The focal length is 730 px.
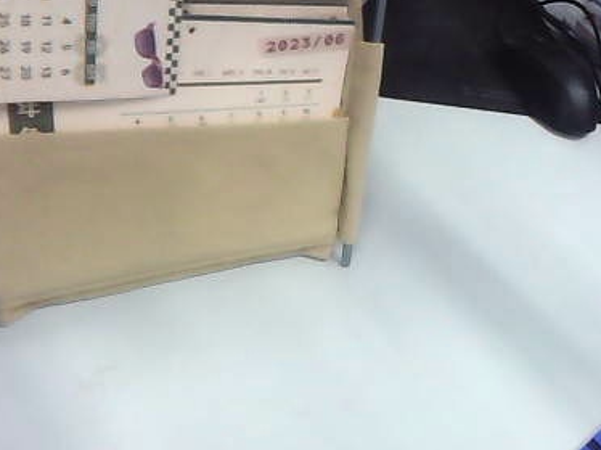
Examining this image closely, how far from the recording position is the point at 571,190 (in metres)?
0.537

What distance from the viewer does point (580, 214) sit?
20.36 inches

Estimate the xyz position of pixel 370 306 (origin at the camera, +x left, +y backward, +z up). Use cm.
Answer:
(-3.8, -39.0, -4.4)

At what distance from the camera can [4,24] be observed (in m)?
0.266

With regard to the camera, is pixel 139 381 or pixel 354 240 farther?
pixel 354 240

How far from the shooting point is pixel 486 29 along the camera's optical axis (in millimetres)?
685

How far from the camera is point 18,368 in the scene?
30.8 cm

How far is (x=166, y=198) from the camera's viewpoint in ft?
1.100

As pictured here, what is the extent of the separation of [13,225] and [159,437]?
103 mm

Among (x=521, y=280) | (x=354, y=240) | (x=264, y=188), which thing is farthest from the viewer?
(x=521, y=280)

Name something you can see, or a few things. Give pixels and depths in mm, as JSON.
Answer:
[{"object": "calendar", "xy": [204, 103], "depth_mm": 330}, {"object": "black mouse", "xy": [560, 90], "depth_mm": 589}]

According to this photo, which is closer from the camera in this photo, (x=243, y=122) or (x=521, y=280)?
(x=243, y=122)

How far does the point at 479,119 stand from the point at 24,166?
0.376m

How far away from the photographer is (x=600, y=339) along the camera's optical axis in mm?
427

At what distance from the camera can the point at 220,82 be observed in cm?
32.9

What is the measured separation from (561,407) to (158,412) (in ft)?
0.691

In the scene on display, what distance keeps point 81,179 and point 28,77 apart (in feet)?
0.154

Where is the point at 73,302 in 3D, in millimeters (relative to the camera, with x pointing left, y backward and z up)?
(102, -339, -35)
